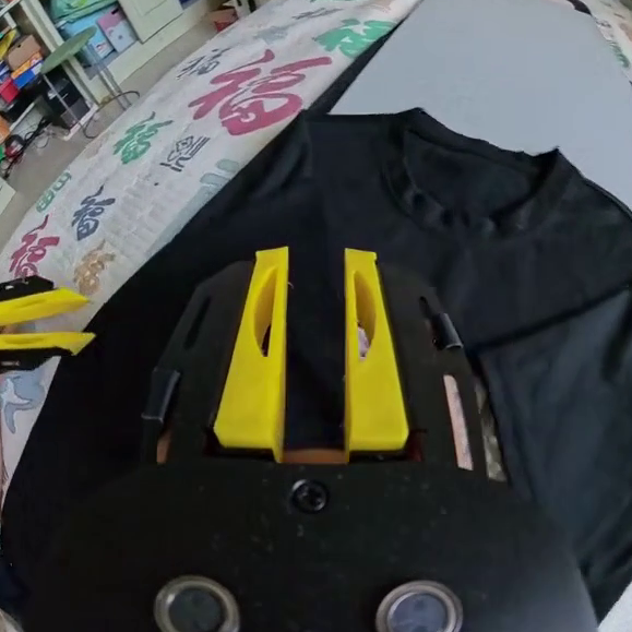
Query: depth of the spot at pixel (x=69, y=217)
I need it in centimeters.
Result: 40.4 centimeters
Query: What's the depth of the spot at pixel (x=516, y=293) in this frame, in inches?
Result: 9.6 inches
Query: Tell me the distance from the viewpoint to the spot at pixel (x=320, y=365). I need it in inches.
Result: 10.1 inches
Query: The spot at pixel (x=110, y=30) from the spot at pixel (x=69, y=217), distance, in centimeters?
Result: 246.4 centimeters
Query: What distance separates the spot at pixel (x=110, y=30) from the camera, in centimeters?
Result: 134.5 centimeters
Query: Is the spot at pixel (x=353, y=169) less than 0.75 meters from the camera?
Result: yes
